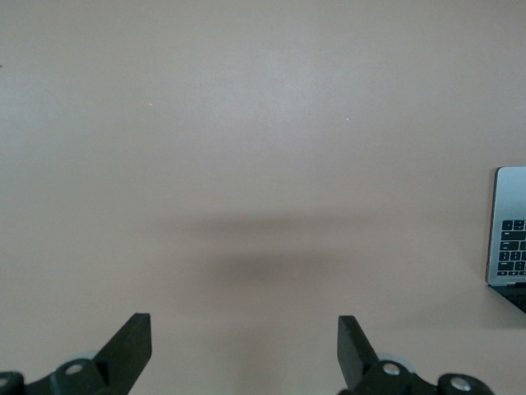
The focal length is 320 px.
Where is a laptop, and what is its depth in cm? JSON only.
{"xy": [506, 255], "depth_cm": 54.8}
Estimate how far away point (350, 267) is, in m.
0.565
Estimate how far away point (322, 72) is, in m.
0.511
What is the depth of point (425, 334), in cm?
58.3
